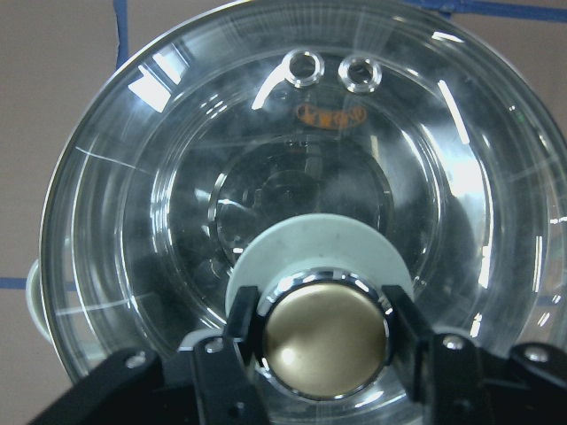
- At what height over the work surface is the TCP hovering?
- I'd estimate 17.6 cm.
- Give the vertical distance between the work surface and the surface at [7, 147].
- It's 0.0 cm up.
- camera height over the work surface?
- It's 32.4 cm up.
